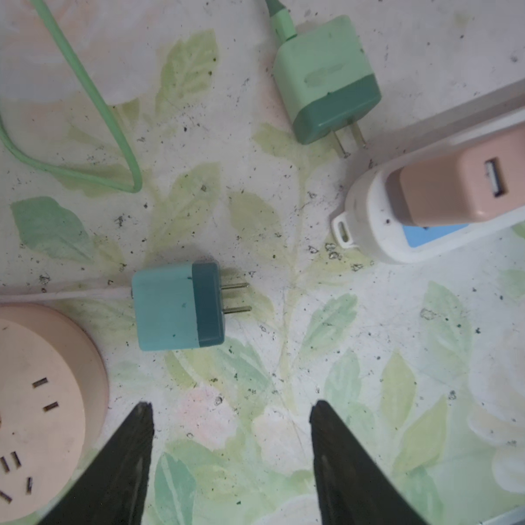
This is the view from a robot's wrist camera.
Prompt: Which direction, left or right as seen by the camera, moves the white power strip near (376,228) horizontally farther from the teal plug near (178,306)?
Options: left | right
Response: right

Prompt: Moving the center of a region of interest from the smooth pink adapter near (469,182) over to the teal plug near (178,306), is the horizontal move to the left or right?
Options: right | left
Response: left

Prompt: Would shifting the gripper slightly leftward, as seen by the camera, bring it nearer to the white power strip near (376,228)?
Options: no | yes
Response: no

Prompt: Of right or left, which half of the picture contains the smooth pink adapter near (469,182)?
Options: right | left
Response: right

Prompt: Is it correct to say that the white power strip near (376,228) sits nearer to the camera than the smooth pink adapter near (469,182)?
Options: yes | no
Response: no

